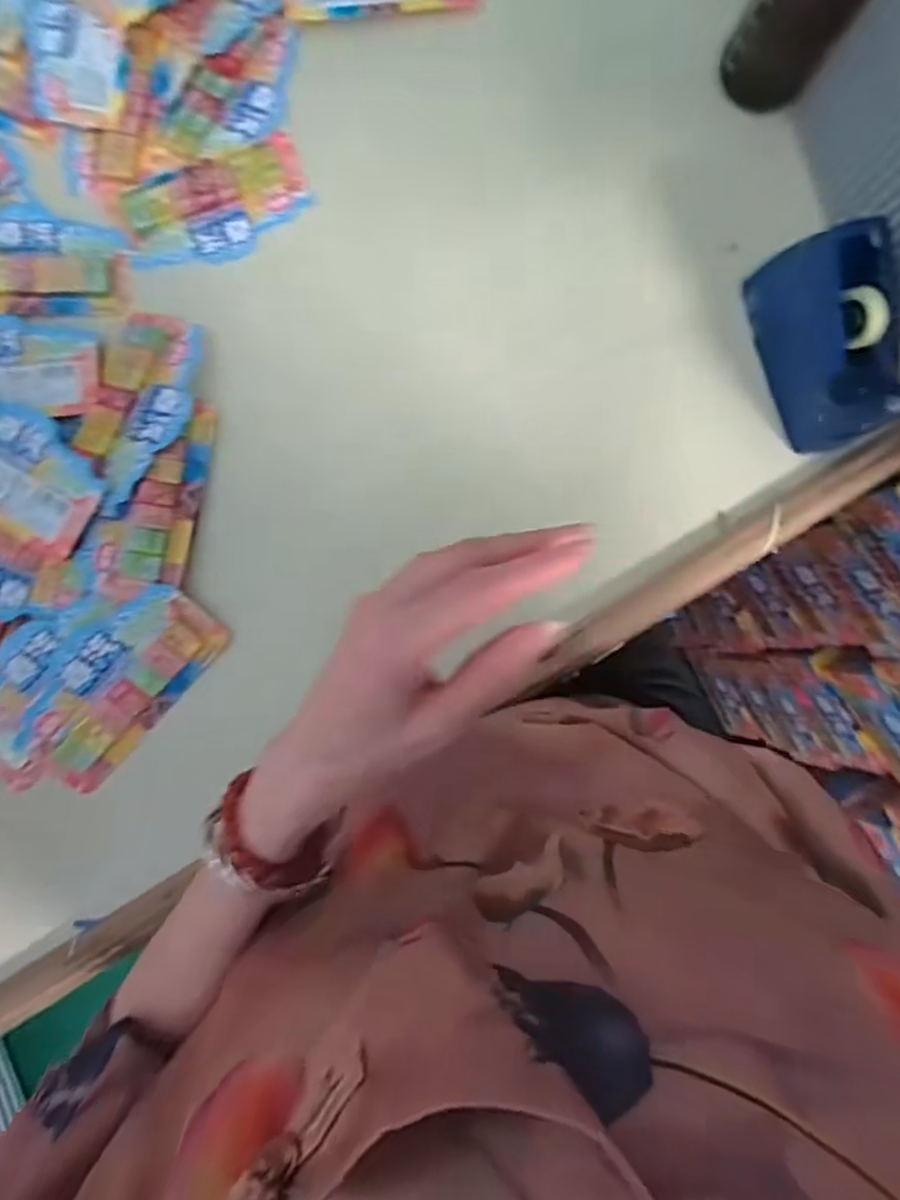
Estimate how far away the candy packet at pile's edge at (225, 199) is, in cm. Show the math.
Edge pixels: (129, 244), (305, 176)
Actual size ≈ 14.1 cm
Size in the image = √((305 − 129)² + (244 − 176)²) = 189 px
Focal length ≈ 670 px
Depth = focal length × actual size ÷ size in the image = 670 × 14.1 ÷ 189 = 50.0 cm
